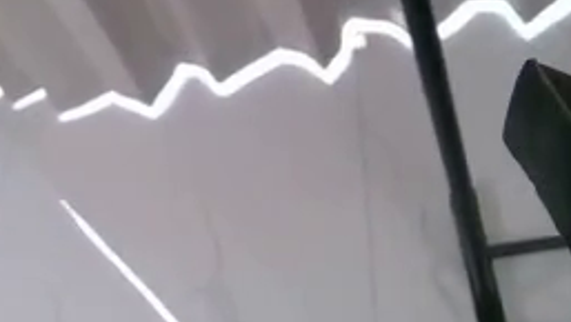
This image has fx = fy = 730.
Input: Would the spot at column 114, row 223 be farther from the viewpoint than the spot at column 178, row 43? Return a boolean.
Output: False
Input: Which is farther away in this picture, the spot at column 107, row 56 or the spot at column 389, row 116?
Output: spot at column 107, row 56
Input: Looking at this photo, is the spot at column 338, row 29 or the spot at column 81, row 265 farther from where the picture was taken?
Output: spot at column 338, row 29
Input: What's the range from the camera to the spot at column 78, row 223? Answer in m. Round it. Just the number.
Output: 1.3
Input: Give me the direct distance from the spot at column 338, row 29 to the spot at column 81, row 265. Answer in m. Round it. Just the number.
Output: 0.7
Input: The spot at column 114, row 223 from the spot at column 178, row 43, distance? Answer in m. Round it. Just the number.
Output: 0.4
Input: In three-dimensional space, how far apart are the spot at column 107, row 56 and the spot at column 78, row 223? Answer in m. Round it. Just the number.
Output: 0.4
